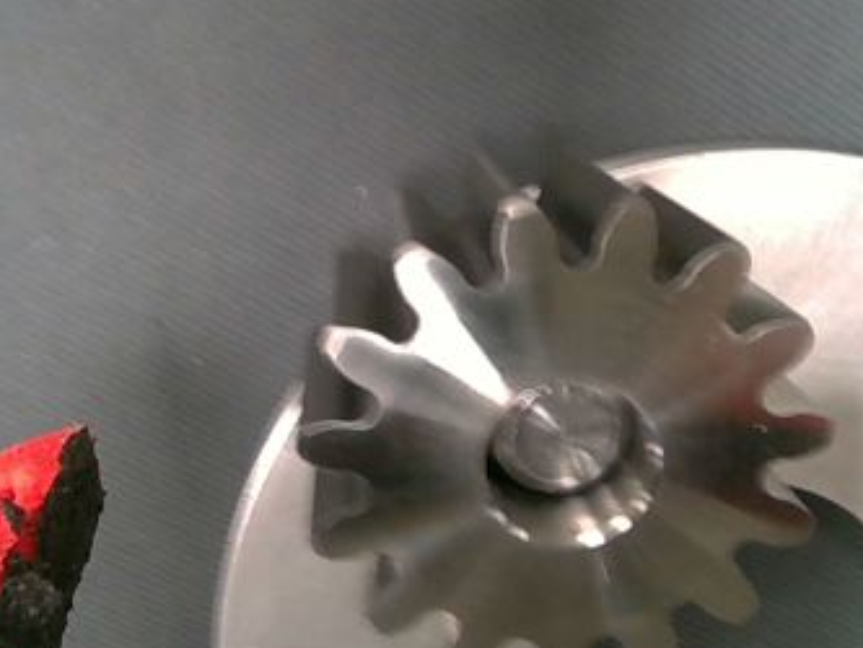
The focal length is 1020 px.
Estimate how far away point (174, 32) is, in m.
0.121
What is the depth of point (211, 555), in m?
0.136
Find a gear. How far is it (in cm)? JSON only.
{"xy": [563, 444], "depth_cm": 9.9}
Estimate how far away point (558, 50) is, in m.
0.124
